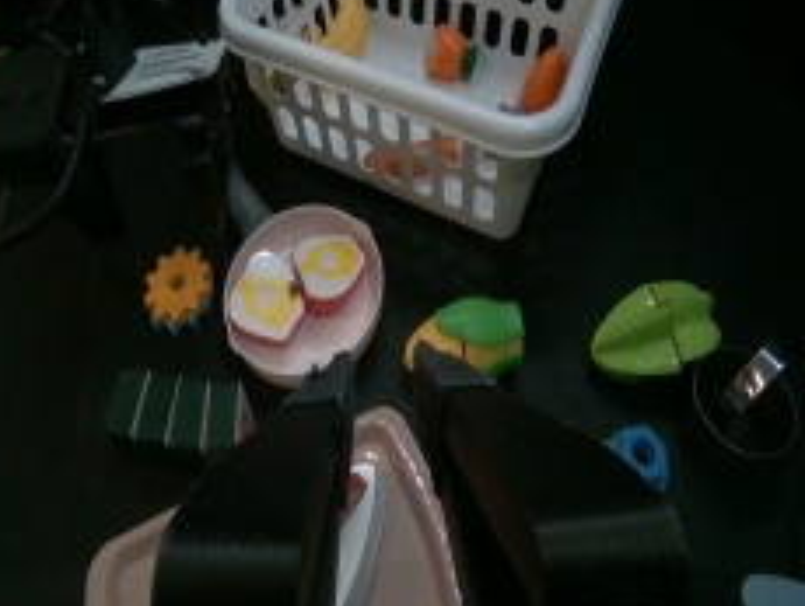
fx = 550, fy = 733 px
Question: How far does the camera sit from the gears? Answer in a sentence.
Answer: Measured from the camera, the gears are 44.1 cm away.

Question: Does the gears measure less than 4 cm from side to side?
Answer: No.

